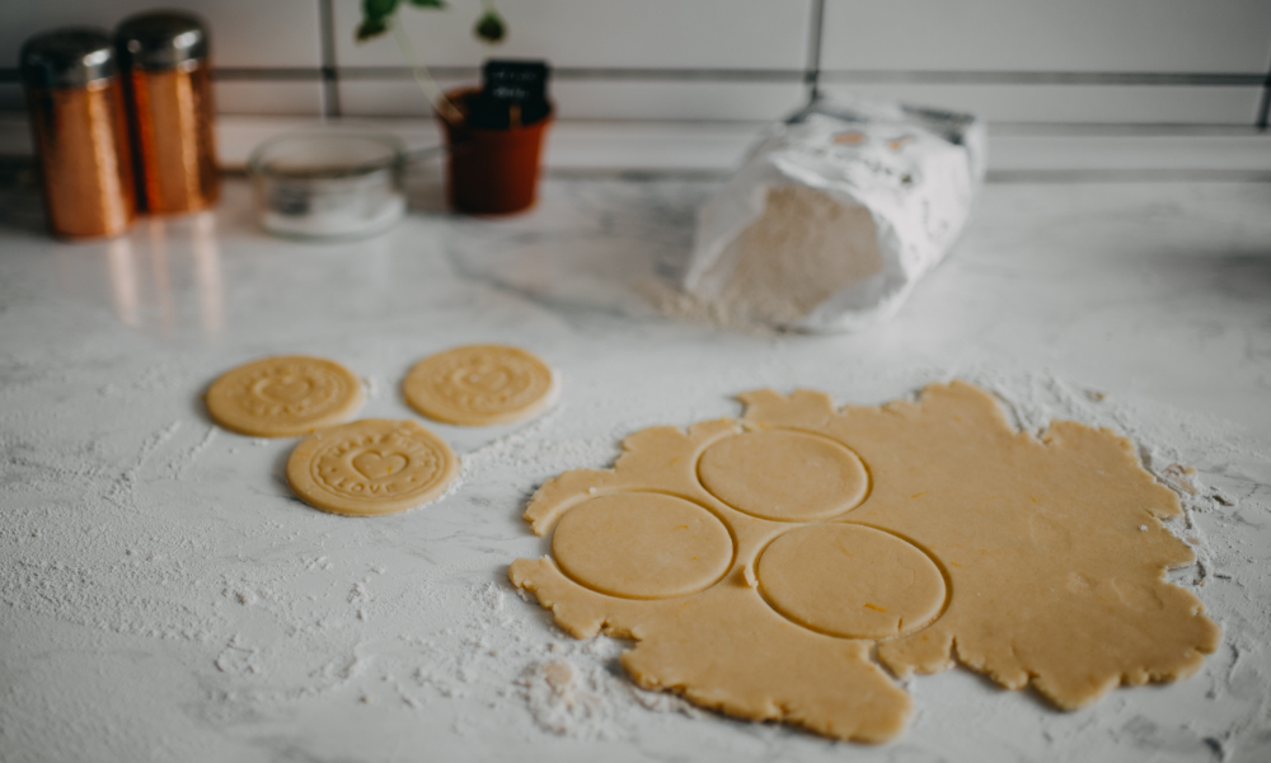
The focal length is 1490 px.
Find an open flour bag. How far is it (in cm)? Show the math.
Location: (836, 216)
Opposite edges: (697, 298), (984, 130)
Span in the image = √((984 − 697)² + (298 − 130)²) = 333 px
Actual span ≈ 16.2 cm
Distance from the camera = focal length × actual span ÷ span in the image = 1490 × 16.2 ÷ 333 = 72.5 cm
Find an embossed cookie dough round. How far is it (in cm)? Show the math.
Location: (371, 467)
Opposite edges: (287, 473), (458, 462)
Span in the image = √((458 − 287)² + (473 − 462)²) = 171 px
Actual span ≈ 7.0 cm
Distance from the camera = focal length × actual span ÷ span in the image = 1490 × 7.0 ÷ 171 = 61.0 cm
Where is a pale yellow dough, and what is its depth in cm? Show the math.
Location: (869, 560)
Opposite edges: (519, 560), (1190, 560)
Span in the image = 1190 − 519 = 671 px
Actual span ≈ 25.7 cm
Distance from the camera = focal length × actual span ÷ span in the image = 1490 × 25.7 ÷ 671 = 57.1 cm
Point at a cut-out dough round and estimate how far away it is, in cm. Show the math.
Location: (850, 581)
Opposite edges: (756, 566), (944, 597)
Span in the image = √((944 − 756)² + (597 − 566)²) = 191 px
Actual span ≈ 7.2 cm
Distance from the camera = focal length × actual span ÷ span in the image = 1490 × 7.2 ÷ 191 = 56.2 cm
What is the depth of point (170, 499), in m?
0.597
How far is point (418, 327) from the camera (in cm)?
71.5
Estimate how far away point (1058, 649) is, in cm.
53.6
